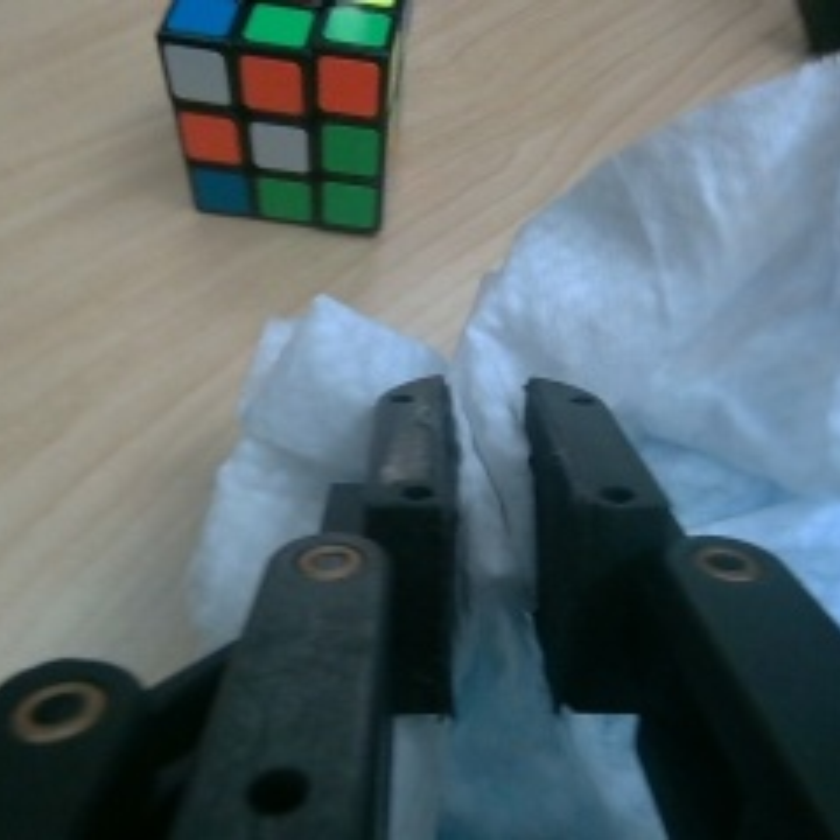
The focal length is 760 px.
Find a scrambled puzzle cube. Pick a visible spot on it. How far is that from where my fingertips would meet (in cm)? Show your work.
Where the fingertips would meet: at (477, 471), depth ≈ 11.4 cm
Scrambled puzzle cube: at (281, 64), depth ≈ 18.0 cm
Forward = object depth - fingertip depth = 18.0 - 11.4 = 6.6 cm
Right of the fingertips ≈ -4.1 cm
Down from the fingertips ≈ -9.2 cm
Total distance = √(forward² + right² + down²) = √(6.6² + (-4.1)² + (-9.2)²) = 12.0 cm
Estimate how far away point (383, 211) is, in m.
0.218
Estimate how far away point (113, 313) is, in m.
0.202
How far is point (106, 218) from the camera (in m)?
0.220
